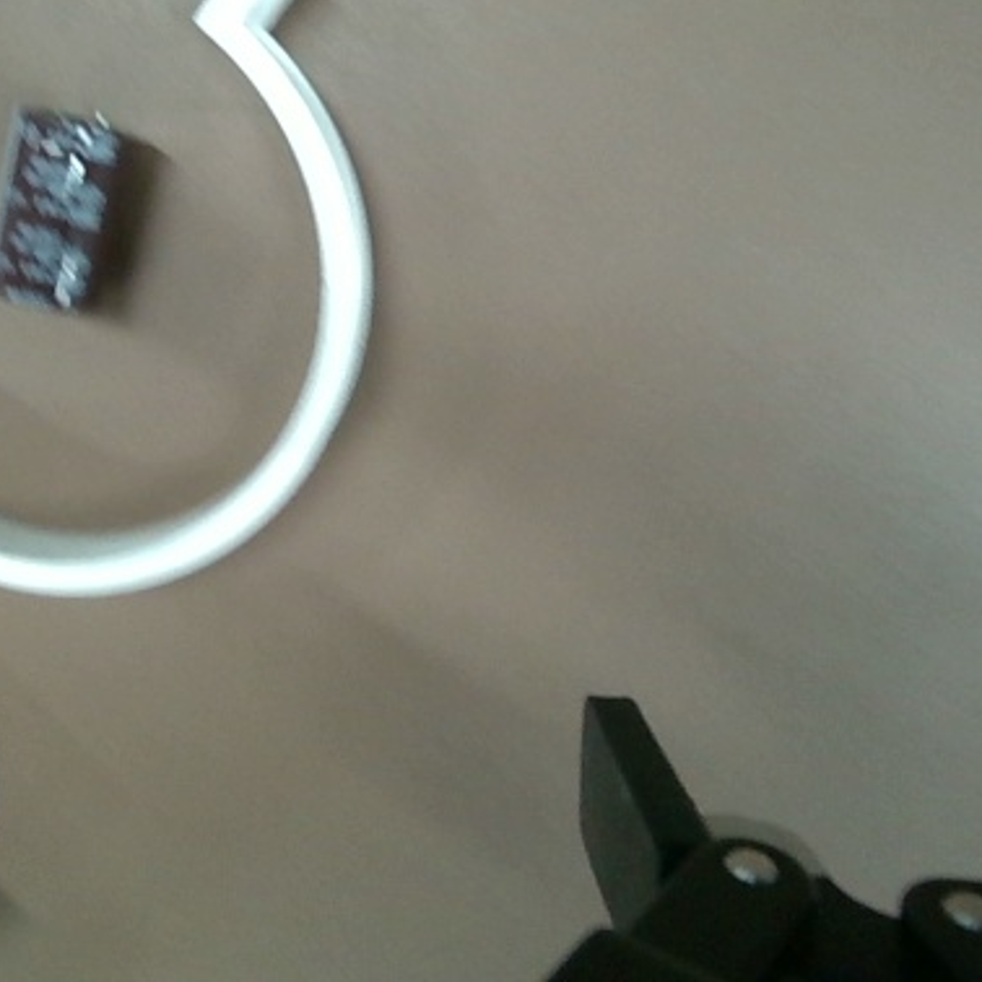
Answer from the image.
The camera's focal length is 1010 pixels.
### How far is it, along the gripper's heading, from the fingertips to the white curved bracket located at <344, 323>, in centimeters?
Something like 8.3 centimeters.

